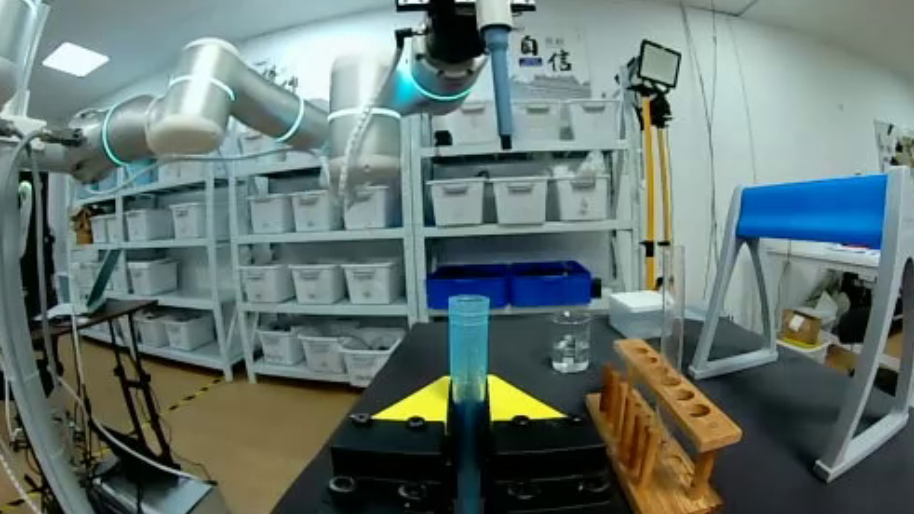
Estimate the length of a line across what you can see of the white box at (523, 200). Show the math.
Real span ≈ 24.0 cm
Edge pixels: (496, 200), (544, 200)
Span in pixels = 544 − 496 = 48 px
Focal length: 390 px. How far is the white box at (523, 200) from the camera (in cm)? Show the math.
Depth = focal length × real span / span in pixels = 390 × 24.0 / 48 = 195.0 cm
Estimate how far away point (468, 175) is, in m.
2.439
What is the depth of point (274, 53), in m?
2.616
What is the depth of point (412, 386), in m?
0.539
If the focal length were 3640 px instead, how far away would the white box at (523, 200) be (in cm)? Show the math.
Depth = focal length × real span / span in pixels = 3640 × 24.0 / 48 = 1820.0 cm
